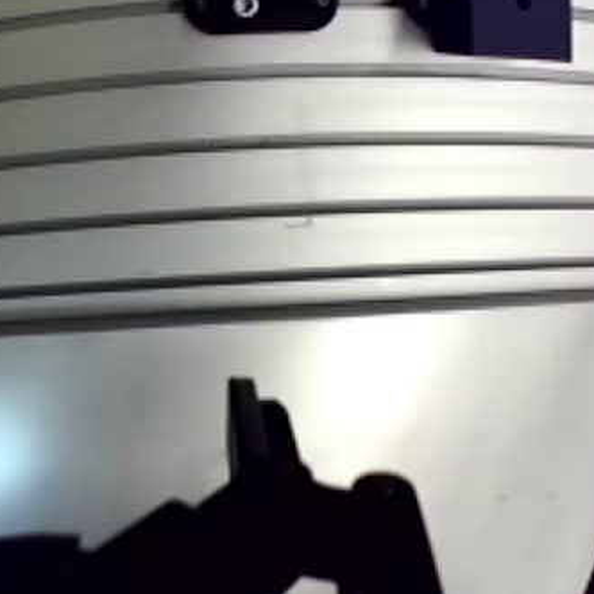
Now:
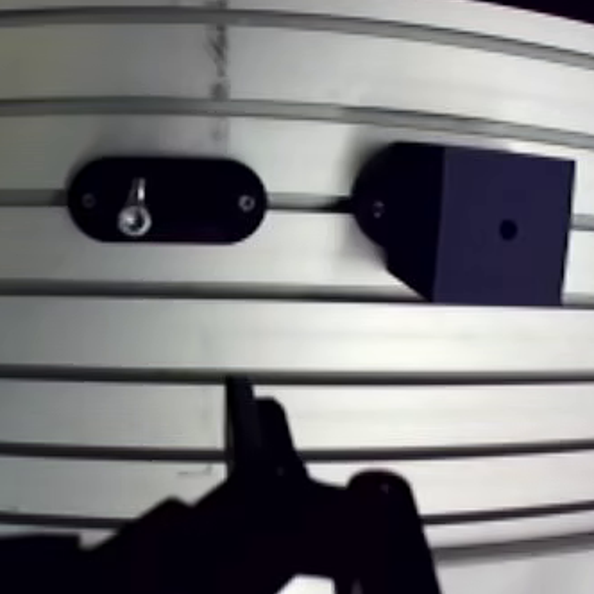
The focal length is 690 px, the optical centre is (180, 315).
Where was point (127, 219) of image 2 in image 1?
[239, 4]
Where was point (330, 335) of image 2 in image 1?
[396, 103]
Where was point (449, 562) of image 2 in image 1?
[512, 307]
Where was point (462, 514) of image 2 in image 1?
[516, 262]
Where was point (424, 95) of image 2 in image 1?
out of view
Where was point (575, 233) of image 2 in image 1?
[580, 19]
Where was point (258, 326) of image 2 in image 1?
[339, 97]
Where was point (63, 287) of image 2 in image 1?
[181, 76]
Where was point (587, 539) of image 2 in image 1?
out of view
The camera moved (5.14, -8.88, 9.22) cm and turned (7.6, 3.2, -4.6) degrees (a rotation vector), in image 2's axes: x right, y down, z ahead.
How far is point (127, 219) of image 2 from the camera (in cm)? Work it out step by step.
Same point in image 1: (239, 4)
Lens distortion: too large to triangulate
Depth ≈ 31.7 cm
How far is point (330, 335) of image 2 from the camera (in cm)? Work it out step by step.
Same point in image 1: (396, 103)
Lens distortion: too large to triangulate
Depth ≈ 38.5 cm
